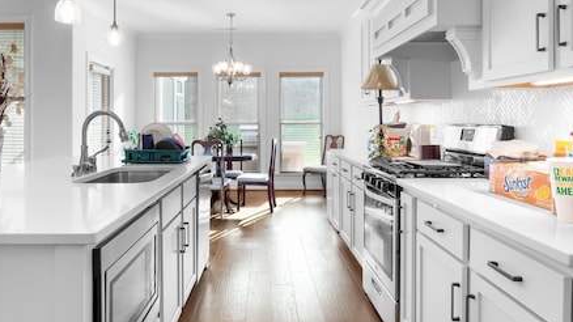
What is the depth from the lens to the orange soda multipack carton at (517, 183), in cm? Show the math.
Edge pixels: (489, 186), (551, 186)
True size across the view ≈ 23.0 cm
Size in pixels = 551 - 489 = 62 px
Focal length ≈ 490 px
Distance = focal length × true size / size in pixels = 490 × 23.0 / 62 = 181.8 cm
